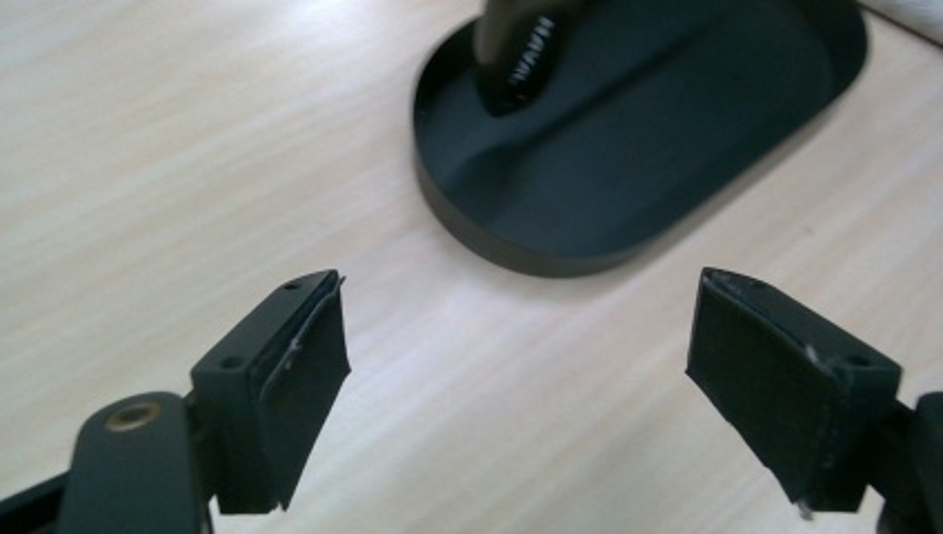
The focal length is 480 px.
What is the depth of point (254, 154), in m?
0.25
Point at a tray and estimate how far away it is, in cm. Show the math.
Position in the image: (623, 156)
Endpoints: (414, 137), (783, 137)
Span in pixels = 783 - 414 = 369 px
Real span ≈ 21.6 cm
Distance = focal length · real span / span in pixels = 480 · 21.6 / 369 = 28.1 cm
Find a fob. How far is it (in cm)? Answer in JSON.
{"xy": [517, 56], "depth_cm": 19.8}
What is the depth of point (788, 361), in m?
0.07
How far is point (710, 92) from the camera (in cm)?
29.2
